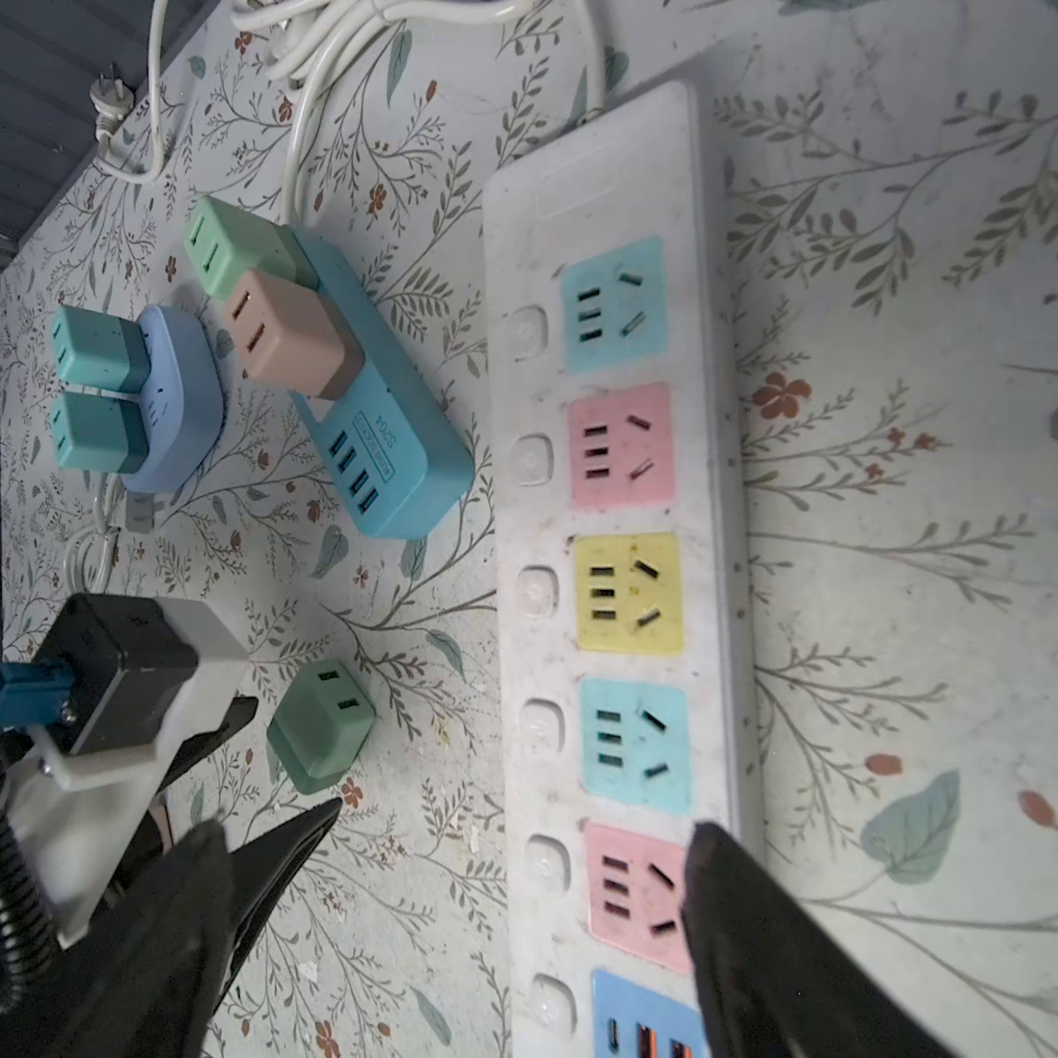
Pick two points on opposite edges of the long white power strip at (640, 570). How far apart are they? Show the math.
Actual span ≈ 7.8 cm
Edges: (499, 576), (744, 567)
Apparent span = √((744 − 499)² + (576 − 567)²) = 245 px
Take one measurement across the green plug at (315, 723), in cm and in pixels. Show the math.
Actual span ≈ 4.5 cm
Edges: (279, 704), (360, 748)
Apparent span = √((360 − 279)² + (748 − 704)²) = 92 px
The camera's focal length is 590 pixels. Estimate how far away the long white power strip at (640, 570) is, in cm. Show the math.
Distance = focal length × actual span ÷ apparent span = 590 × 7.8 ÷ 245 = 18.8 cm
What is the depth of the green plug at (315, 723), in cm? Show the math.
Distance = focal length × actual span ÷ apparent span = 590 × 4.5 ÷ 92 = 28.9 cm
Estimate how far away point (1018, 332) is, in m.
0.150
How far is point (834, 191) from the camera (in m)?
0.176
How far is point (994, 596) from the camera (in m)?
0.152
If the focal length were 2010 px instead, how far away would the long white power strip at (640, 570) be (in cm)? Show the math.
Distance = focal length × actual span ÷ apparent span = 2010 × 7.8 ÷ 245 = 64.0 cm
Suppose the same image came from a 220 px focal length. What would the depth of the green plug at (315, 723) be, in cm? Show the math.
Distance = focal length × actual span ÷ apparent span = 220 × 4.5 ÷ 92 = 10.8 cm
